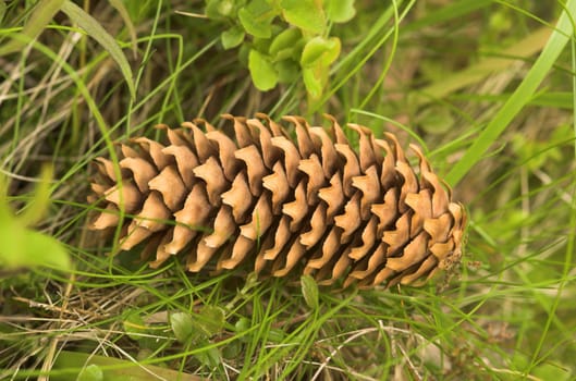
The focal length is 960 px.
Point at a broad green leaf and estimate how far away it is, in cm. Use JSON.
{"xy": [320, 51], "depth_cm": 30.4}
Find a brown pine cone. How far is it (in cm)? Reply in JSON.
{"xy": [283, 203], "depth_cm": 29.3}
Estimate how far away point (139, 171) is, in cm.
29.2
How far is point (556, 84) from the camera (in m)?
0.404
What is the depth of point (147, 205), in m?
0.289
